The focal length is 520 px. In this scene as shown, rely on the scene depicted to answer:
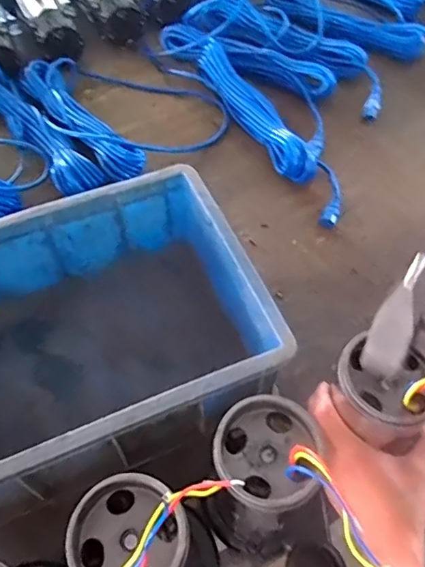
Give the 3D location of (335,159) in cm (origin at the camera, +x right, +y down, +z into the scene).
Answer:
(20.8, -21.1, 87.8)

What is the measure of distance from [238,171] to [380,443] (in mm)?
524

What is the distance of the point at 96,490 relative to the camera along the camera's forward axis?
1.360 feet

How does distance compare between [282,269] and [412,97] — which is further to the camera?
[412,97]

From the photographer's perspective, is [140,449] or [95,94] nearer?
[140,449]

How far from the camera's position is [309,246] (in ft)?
2.597

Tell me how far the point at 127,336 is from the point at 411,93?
694 millimetres

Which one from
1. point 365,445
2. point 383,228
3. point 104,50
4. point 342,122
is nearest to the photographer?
point 365,445

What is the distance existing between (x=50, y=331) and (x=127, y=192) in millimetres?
214

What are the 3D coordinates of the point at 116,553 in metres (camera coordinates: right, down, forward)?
(-0.075, 0.209, 0.414)

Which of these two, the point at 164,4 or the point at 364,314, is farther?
the point at 164,4

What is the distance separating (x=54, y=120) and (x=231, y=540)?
70.3cm

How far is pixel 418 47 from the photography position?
40.35 inches

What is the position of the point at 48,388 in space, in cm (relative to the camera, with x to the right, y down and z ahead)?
(-21.4, 13.6, 68.0)

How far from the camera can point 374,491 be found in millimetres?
468

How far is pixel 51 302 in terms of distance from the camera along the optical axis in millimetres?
703

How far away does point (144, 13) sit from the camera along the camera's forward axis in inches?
40.88

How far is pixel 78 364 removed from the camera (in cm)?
68.3

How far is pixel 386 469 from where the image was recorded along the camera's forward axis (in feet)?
1.569

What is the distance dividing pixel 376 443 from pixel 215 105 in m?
0.680

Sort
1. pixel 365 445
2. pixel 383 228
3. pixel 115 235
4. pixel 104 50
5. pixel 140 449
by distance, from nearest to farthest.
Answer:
pixel 365 445
pixel 140 449
pixel 115 235
pixel 383 228
pixel 104 50

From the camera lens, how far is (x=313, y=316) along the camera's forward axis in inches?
28.31

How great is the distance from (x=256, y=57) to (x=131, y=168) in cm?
36.6
